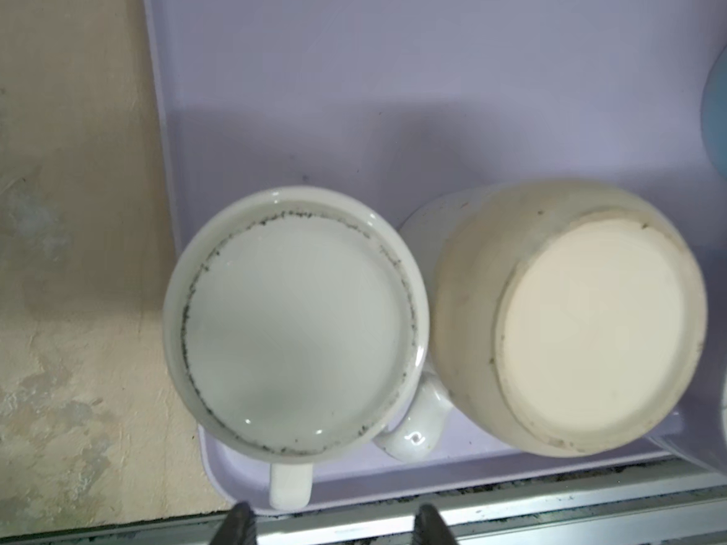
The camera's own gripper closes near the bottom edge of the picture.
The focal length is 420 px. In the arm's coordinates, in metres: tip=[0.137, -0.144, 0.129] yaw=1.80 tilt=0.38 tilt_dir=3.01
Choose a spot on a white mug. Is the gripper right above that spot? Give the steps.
White mug: at (295, 320)
Spot straight below the gripper: (317, 452)
Offset right in the picture ~ -0.006 m
Offset up in the picture ~ 0.040 m
Picture right, in the arm's axes = (cos(yaw), sin(yaw)) = (cos(1.80), sin(1.80)) = (-0.227, 0.974)
Picture up, in the arm's axes = (-sin(yaw), cos(yaw)) = (-0.974, -0.227)
Move = offset right * picture right + offset up * picture up = -0.006 * (-0.227, 0.974) + 0.040 * (-0.974, -0.227) = (-0.038, -0.015) m
Target = tip + move = (0.137, -0.144) + (-0.038, -0.015) = (0.099, -0.159) m
Length of the move = sqrt((-0.038)**2 + (-0.015)**2) = 0.041 m
Lined up (within 0.02 m)? 0.041 >= 0.02, so no
